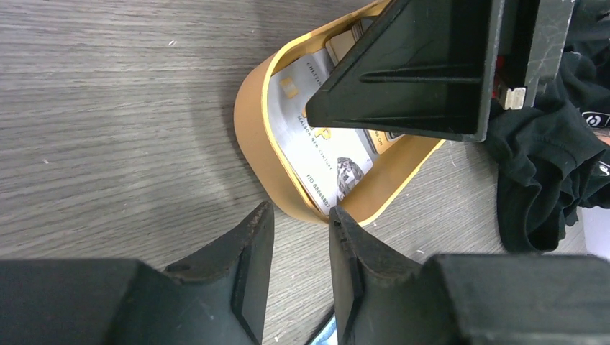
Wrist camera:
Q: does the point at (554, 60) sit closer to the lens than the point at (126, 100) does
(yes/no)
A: Yes.
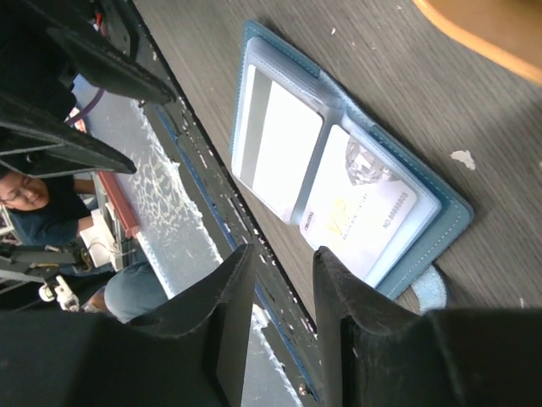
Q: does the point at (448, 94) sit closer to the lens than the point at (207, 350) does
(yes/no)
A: No.
